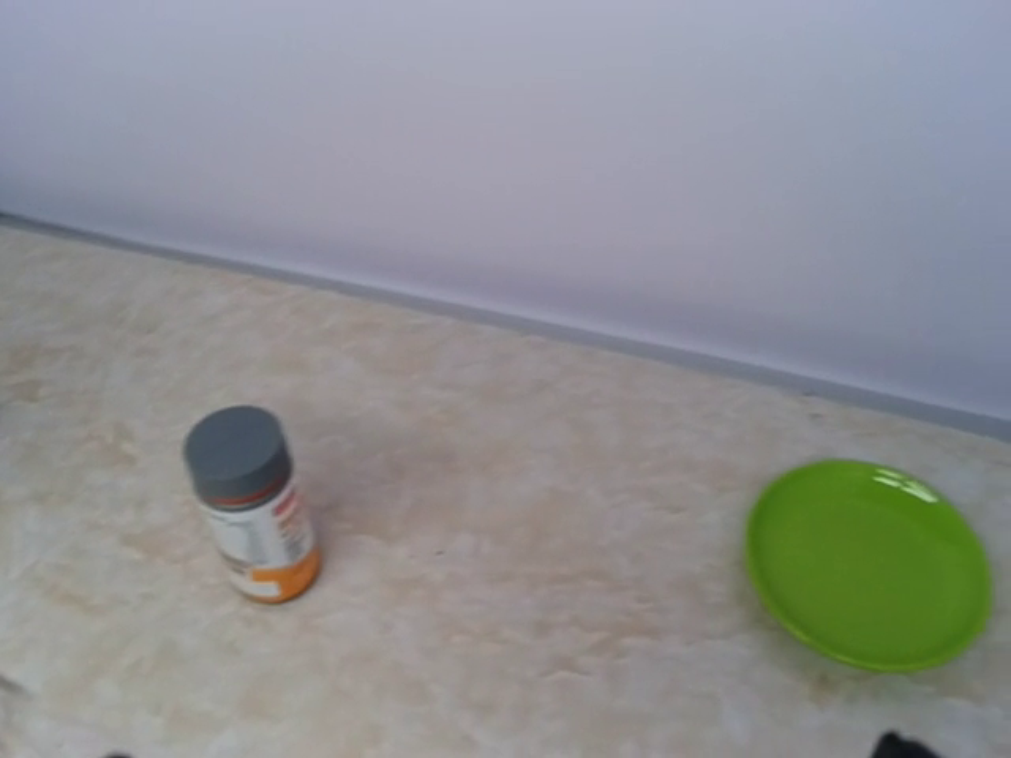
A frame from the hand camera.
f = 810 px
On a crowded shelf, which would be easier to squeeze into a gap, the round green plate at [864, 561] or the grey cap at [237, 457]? the grey cap
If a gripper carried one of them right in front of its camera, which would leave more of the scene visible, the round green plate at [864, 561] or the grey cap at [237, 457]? the grey cap
